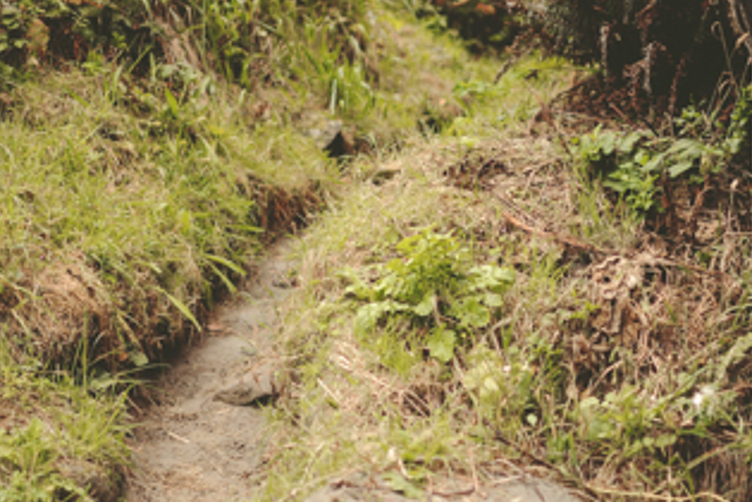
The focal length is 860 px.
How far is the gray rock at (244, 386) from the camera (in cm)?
342.4
